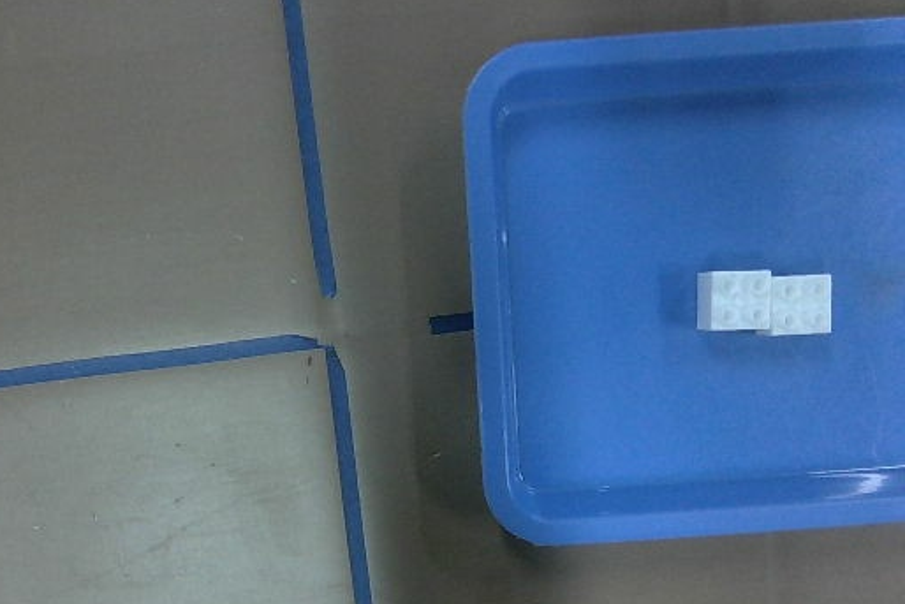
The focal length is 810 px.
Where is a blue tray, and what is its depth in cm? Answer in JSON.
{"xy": [645, 162], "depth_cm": 45.5}
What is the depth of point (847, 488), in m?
0.46
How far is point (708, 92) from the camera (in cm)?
44.9
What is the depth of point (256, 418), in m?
0.47
